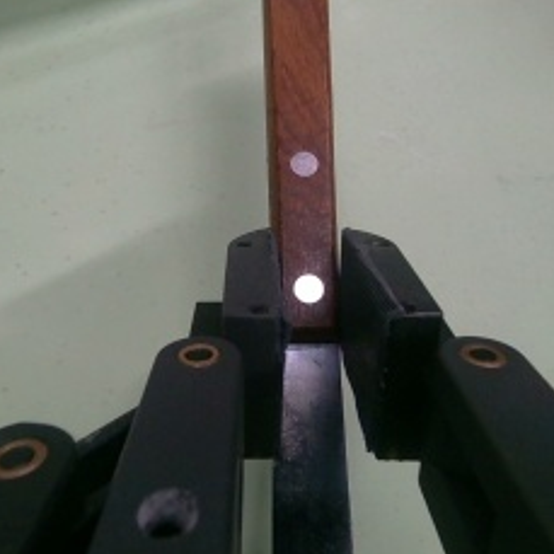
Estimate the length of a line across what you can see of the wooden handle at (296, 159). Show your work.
True size: about 1.2 cm
Edge pixels: (268, 160), (331, 158)
Apparent size = sqrt((331 - 268)^2 + (160 - 158)^2) = 63 px
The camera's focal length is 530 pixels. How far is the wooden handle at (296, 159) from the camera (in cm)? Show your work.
Depth = focal length * true size / apparent size = 530 * 1.2 / 63 = 10.1 cm
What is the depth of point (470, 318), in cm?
15.5
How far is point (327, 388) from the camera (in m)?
0.09
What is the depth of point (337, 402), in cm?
9.1
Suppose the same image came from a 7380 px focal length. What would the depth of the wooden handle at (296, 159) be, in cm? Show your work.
Depth = focal length * true size / apparent size = 7380 * 1.2 / 63 = 140.6 cm
